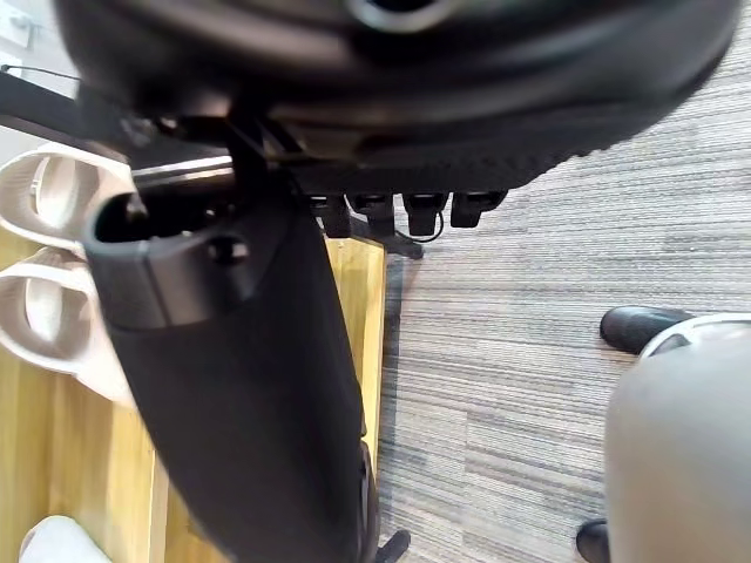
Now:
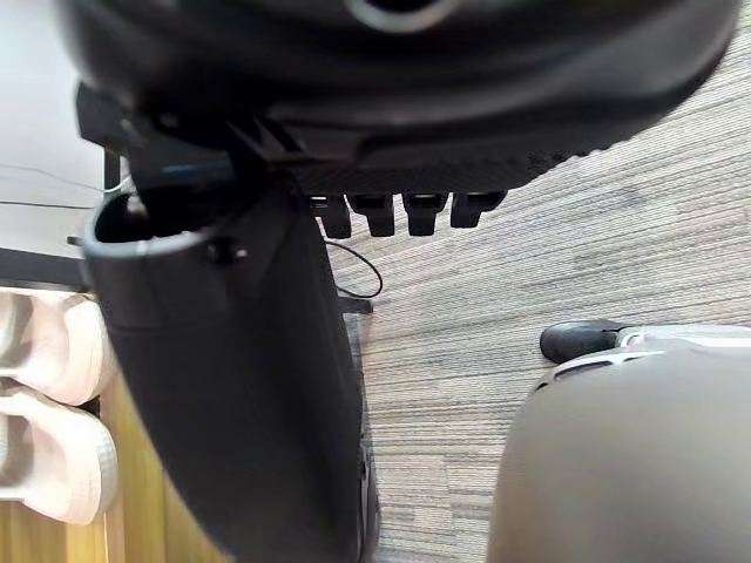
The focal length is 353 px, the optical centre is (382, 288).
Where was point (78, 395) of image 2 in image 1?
hidden
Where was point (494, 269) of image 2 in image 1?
[569, 234]
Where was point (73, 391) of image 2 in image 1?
hidden
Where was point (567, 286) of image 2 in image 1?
[648, 268]
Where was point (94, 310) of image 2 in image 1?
hidden
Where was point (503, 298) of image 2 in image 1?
[572, 268]
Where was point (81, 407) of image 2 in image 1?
hidden
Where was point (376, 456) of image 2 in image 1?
[398, 402]
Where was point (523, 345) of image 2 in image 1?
[581, 321]
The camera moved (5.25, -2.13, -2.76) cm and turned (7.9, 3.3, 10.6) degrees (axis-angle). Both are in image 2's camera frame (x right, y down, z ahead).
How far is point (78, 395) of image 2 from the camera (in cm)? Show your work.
Match in image 1: hidden, so can't triangulate
Estimated depth ≈ 27.6 cm
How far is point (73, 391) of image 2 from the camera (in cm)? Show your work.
Match in image 1: hidden, so can't triangulate
Estimated depth ≈ 27.5 cm
